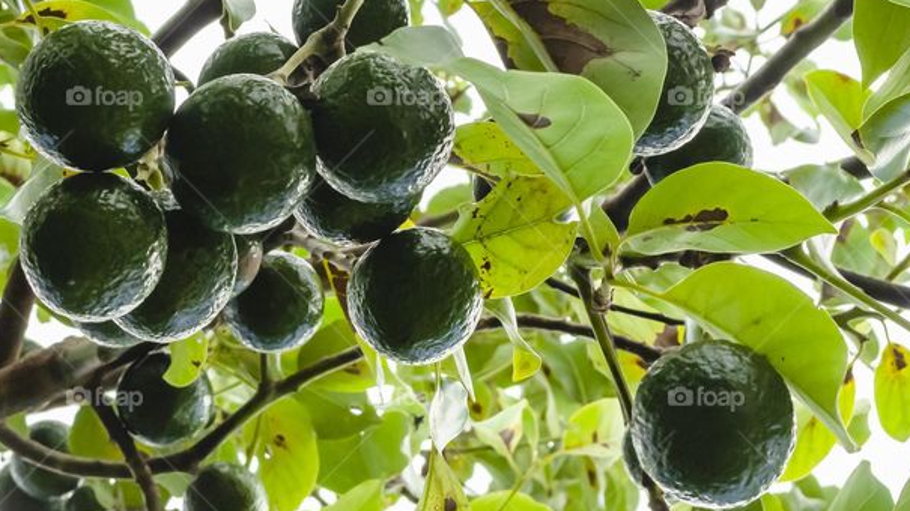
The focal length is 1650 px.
the green avocado at <713, 424> width, estimated (millimetres)	84
the green leaf at <722, 214> distance from lens (millimetres)	813
